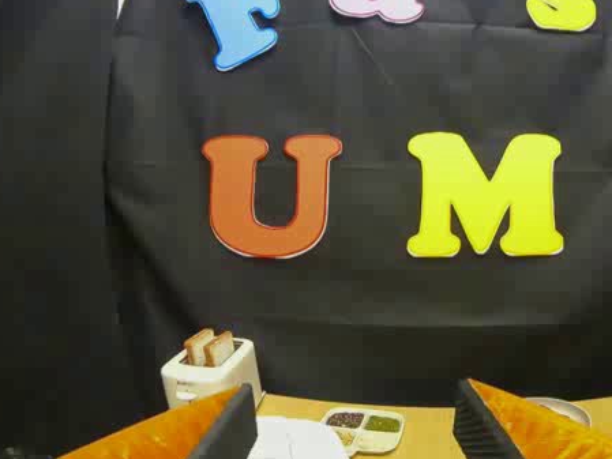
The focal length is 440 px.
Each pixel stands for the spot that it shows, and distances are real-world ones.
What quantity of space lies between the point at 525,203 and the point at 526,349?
352mm

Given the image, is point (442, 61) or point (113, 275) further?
point (113, 275)

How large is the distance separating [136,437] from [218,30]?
1.03m

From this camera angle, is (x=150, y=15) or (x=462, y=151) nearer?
(x=462, y=151)

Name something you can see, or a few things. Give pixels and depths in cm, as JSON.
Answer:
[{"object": "white toaster", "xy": [209, 380], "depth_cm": 62.2}, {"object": "small divided tray", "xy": [364, 425], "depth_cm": 69.0}]

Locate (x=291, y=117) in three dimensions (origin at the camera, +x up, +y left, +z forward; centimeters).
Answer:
(27.3, 3.7, 91.3)

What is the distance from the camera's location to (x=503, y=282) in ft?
2.65

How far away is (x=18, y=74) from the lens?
694 mm

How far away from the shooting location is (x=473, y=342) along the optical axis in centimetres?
81.7

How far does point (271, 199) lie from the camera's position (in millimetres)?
925

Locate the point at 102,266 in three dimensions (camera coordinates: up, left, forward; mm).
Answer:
(-103, 476, 936)

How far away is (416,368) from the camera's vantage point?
2.741 ft

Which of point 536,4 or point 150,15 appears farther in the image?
point 150,15

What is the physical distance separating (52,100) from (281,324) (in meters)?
0.73

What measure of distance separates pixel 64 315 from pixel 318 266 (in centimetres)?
57.2

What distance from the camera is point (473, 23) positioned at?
0.80 metres

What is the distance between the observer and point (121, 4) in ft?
3.05

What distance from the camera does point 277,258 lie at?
913 mm
